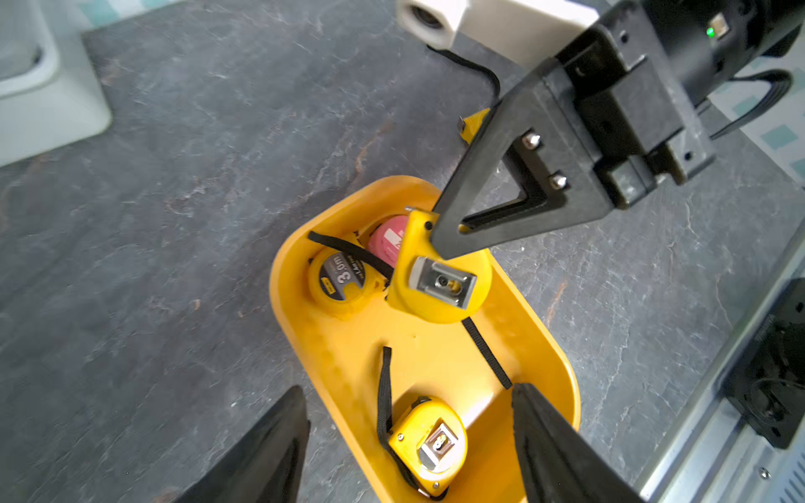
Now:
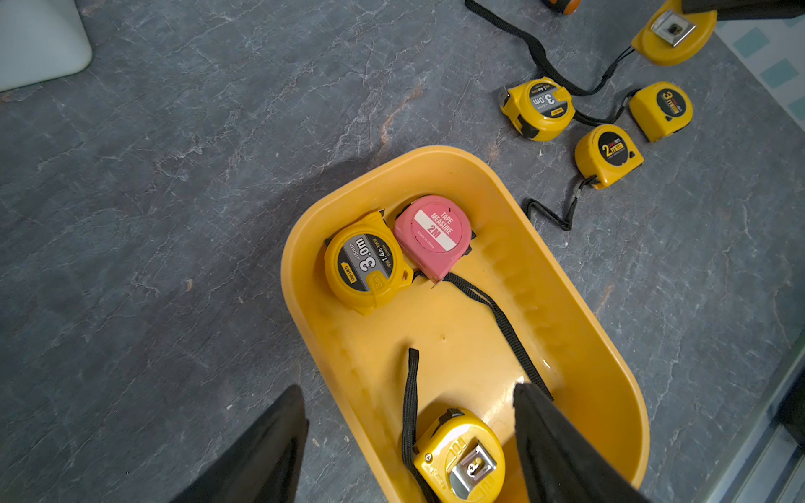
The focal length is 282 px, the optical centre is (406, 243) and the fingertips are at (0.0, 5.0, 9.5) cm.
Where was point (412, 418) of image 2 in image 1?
[386, 406]
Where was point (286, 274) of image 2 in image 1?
[274, 289]
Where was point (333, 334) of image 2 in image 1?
[318, 338]
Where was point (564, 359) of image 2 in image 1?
[520, 349]
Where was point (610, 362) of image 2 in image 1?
[550, 351]
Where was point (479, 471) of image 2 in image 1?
[444, 446]
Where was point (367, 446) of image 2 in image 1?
[346, 430]
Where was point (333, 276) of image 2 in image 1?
[315, 289]
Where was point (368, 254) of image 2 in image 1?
[344, 269]
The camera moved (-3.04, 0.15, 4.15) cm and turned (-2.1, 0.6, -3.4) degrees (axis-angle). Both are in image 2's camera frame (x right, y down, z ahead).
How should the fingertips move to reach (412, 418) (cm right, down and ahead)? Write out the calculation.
In image 1: (386, 406)
Lens distortion: small
With the camera's turn undone = (386, 406) rotated by (2.1, -0.6, 3.4) degrees = (374, 391)
Parallax in x = 374 - 412 = -38 px
Pixels from centre = 374 - 406 = -32 px
Depth = (focal length * move right - pixels from centre * move ahead) / parallax = (282 * (-3.04) - (-32) * 4.15) / (-38) = (-857.28 - (-132.8)) / (-38) = -724.48 / (-38) = 19.1 cm
Right of the camera ≈ 0.4 cm
Down from the camera ≈ 11.2 cm
Offset = (right, down, depth) - fingertips = (0.4, 11.2, 19.1) - (0.0, 5.0, 9.5) = (0.4, 6.2, 9.6) cm
Would the fingertips close on that exact spot? no
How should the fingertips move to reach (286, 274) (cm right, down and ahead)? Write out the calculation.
In image 1: (274, 289)
Lens distortion: small
With the camera's turn undone = (274, 289) rotated by (2.1, -0.6, 3.4) degrees = (269, 271)
Parallax in x = 269 - 286 = -17 px
Pixels from centre = 269 - 406 = -137 px
Depth = (focal length * move right - pixels from centre * move ahead) / parallax = (282 * (-3.04) - (-137) * 4.15) / (-17) = (-857.28 - (-568.55)) / (-17) = -288.73 / (-17) = 17.0 cm
Right of the camera = (x - centre x) * depth / focal length = (286 - 406) * 17.0 / 282 = -7.2 cm
Down from the camera = (y - centre y) * depth / focal length = (274 - 243) * 17.0 / 282 = 1.9 cm
Offset = (right, down, depth) - fingertips = (-7.2, 1.9, 17.0) - (0.0, 5.0, 9.5) = (-7.2, -3.1, 7.5) cm
Would the fingertips close on that exact spot? no
